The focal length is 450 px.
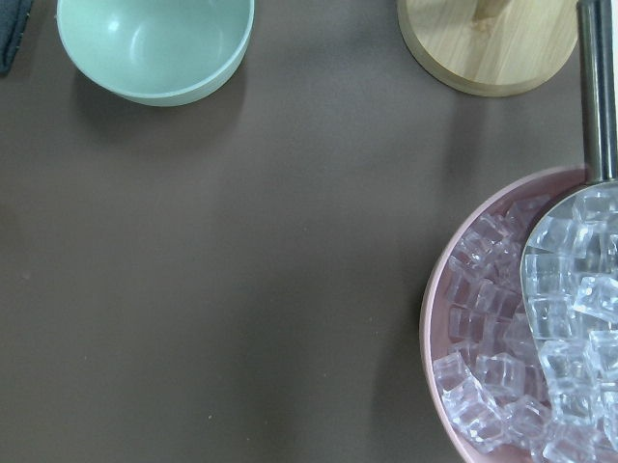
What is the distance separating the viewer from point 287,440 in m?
0.322

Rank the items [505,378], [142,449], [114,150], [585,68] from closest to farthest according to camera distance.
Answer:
1. [585,68]
2. [505,378]
3. [142,449]
4. [114,150]

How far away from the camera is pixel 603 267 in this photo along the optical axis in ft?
0.839

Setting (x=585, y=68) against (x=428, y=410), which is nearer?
(x=585, y=68)

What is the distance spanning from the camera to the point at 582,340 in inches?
9.85

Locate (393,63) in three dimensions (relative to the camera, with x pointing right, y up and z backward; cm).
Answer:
(6.8, 13.7, -36.7)

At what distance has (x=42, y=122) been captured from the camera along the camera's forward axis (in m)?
0.353

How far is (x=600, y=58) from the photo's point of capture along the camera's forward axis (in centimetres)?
22.6

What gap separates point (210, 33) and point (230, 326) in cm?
23.2

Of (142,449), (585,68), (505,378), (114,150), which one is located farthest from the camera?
(114,150)

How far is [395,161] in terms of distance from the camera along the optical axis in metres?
0.354

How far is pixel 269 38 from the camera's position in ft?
1.206

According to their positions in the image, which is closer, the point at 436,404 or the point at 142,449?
the point at 436,404

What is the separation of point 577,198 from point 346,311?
0.558 feet

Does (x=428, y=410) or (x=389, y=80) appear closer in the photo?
(x=428, y=410)

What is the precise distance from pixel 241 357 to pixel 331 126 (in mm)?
191

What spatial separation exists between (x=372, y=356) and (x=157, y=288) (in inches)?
6.63

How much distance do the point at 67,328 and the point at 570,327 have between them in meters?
0.337

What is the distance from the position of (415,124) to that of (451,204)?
71 mm

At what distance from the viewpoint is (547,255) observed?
0.254 m

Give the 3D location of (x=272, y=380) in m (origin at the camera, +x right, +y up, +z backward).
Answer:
(-0.028, -0.111, -0.328)

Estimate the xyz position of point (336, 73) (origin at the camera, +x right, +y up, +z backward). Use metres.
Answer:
(0.021, 0.128, -0.364)

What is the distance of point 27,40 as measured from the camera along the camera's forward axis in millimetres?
363
